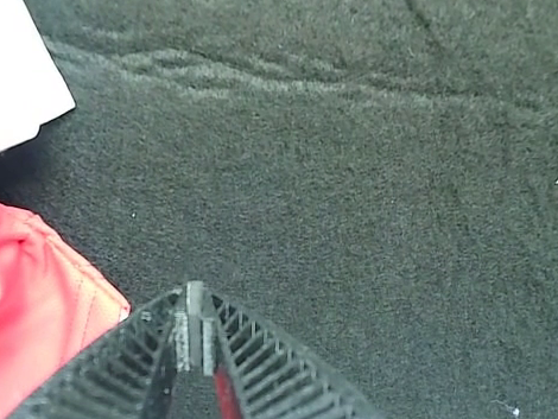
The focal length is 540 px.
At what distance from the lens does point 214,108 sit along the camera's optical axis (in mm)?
176

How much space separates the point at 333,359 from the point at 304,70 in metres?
0.102

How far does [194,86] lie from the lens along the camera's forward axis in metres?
0.174

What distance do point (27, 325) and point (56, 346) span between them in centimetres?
1.2

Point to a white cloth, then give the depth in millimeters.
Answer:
(0,58), 148 millimeters

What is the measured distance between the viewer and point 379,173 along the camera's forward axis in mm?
186

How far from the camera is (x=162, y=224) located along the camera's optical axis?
0.181 metres

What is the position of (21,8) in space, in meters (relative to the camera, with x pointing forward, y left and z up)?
(0.156, 0.076, 0.059)

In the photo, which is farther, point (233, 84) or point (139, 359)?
point (233, 84)

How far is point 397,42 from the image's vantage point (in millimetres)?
178

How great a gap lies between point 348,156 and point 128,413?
0.392 ft

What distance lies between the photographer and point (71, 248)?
0.590 ft

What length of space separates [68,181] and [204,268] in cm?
5.4

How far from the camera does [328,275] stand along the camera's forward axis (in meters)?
0.191

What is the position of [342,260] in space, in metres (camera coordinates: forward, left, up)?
(0.190, -0.022, -0.018)

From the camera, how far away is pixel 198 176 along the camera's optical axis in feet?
0.588
